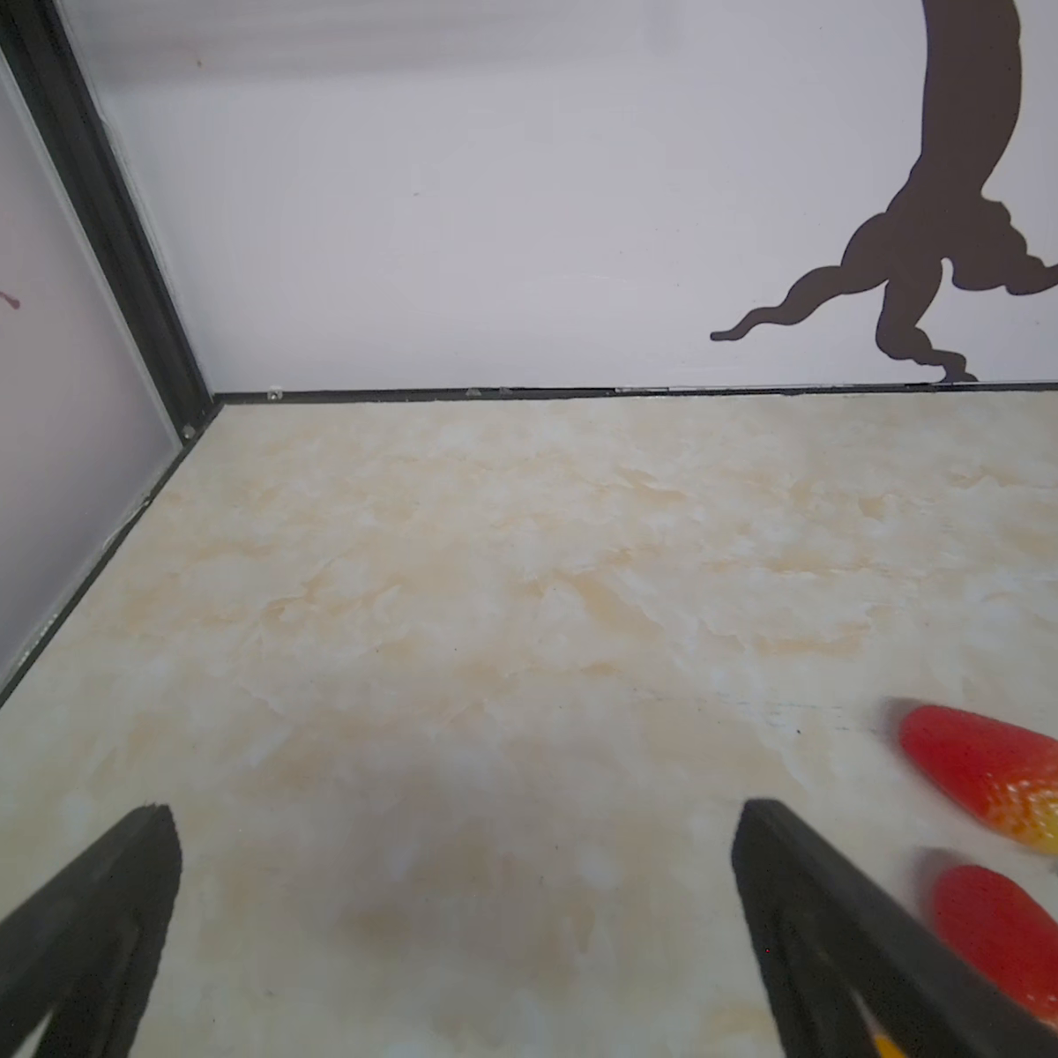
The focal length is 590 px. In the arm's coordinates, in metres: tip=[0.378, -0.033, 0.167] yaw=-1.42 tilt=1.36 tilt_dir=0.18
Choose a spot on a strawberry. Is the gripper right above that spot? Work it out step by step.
Strawberry: pixel (1031, 787)
Where the gripper would land: (489, 1057)
Error right in the picture ≈ 0.191 m
Error up in the picture ≈ 0.058 m
Picture right, in the arm's axes = (cos(yaw), sin(yaw)) = (cos(-1.42), sin(-1.42)) = (0.150, -0.989)
Picture up, in the arm's axes = (-sin(yaw), cos(yaw)) = (0.989, 0.150)
Move = error right × picture right + error up × picture up = 0.191 × (0.150, -0.989) + 0.058 × (0.989, 0.150) = (0.086, -0.180) m
Goal = tip + move = (0.378, -0.033) + (0.086, -0.180) = (0.464, -0.213) m
Distance to move = √(0.086² + (-0.180)²) = 0.199 m
Lined up (within 0.02 m)? 0.199 ≥ 0.02, so no
